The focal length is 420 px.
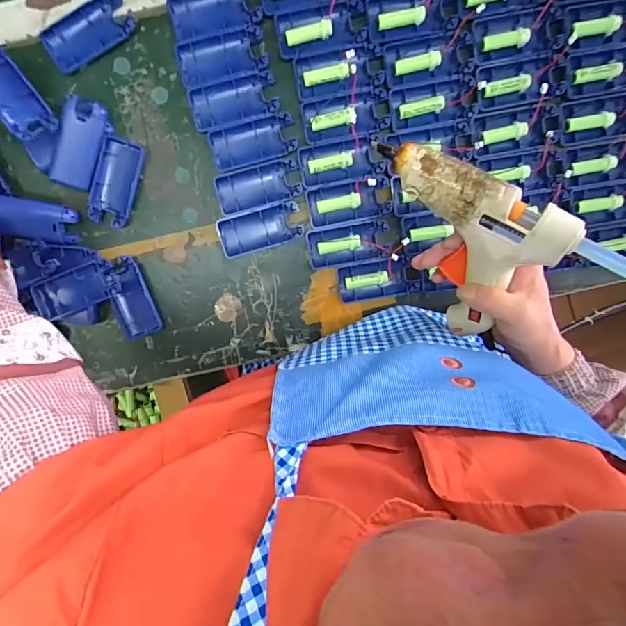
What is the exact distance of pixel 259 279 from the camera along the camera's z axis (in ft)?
1.629

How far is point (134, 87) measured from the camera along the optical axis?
0.463 meters

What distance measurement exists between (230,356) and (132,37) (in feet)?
1.204

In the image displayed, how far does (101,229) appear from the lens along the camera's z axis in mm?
486

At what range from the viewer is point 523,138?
463mm

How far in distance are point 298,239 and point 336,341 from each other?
146 millimetres

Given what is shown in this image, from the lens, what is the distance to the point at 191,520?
0.703ft

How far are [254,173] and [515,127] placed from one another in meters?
0.290

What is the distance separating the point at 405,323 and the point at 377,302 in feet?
0.334

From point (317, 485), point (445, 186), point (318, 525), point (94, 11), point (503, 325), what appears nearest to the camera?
point (318, 525)

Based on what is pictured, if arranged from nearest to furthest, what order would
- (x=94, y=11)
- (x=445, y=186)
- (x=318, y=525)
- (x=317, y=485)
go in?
(x=318, y=525)
(x=317, y=485)
(x=445, y=186)
(x=94, y=11)

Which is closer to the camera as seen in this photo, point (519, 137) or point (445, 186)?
point (445, 186)

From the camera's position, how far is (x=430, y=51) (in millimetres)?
447

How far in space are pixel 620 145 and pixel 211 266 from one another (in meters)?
0.471

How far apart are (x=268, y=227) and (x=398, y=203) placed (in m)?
0.150

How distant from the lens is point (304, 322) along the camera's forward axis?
1.669 feet

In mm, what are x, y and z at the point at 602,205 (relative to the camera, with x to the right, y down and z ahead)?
(324, -120, 470)

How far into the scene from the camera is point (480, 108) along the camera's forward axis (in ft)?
1.500

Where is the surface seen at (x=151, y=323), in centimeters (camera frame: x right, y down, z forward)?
(-19.1, 1.3, 49.8)

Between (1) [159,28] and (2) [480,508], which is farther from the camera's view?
(1) [159,28]

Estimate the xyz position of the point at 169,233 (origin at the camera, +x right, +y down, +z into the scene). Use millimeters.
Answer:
(-167, -92, 488)

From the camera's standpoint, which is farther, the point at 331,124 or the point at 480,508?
the point at 331,124

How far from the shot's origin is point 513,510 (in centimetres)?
19.5
